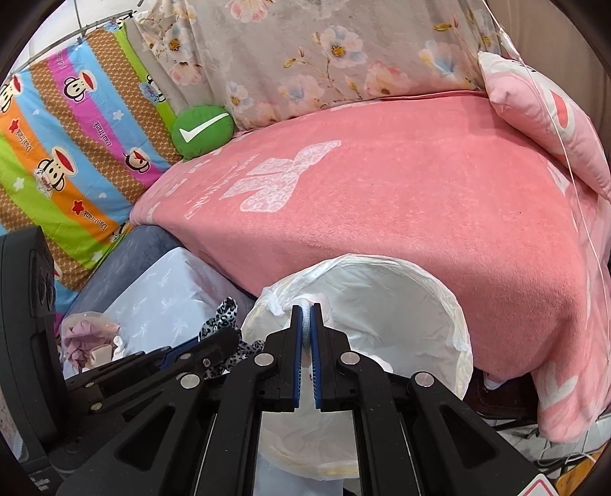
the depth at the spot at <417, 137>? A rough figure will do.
approx. 0.39 m

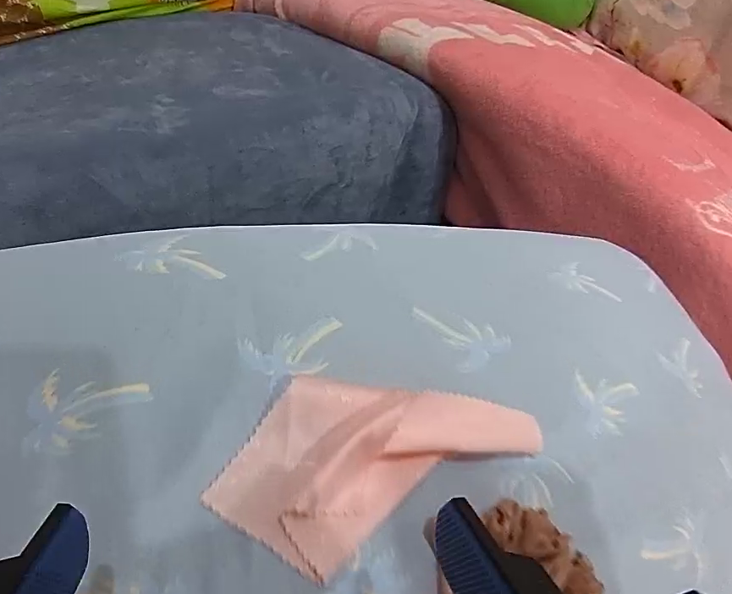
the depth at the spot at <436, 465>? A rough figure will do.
approx. 0.20 m

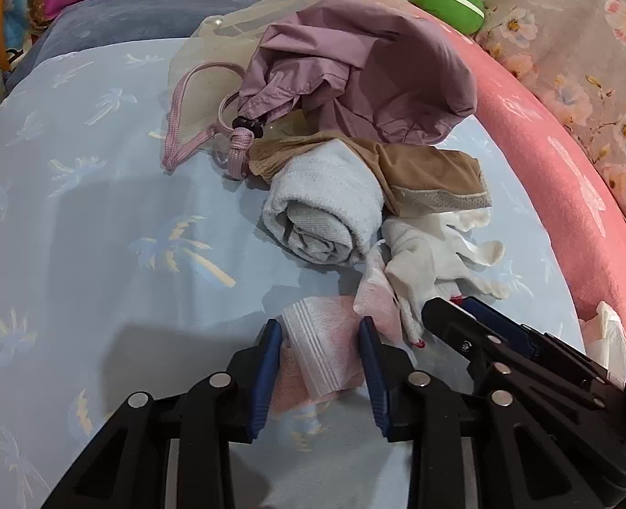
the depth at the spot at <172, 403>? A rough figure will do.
approx. 0.07 m

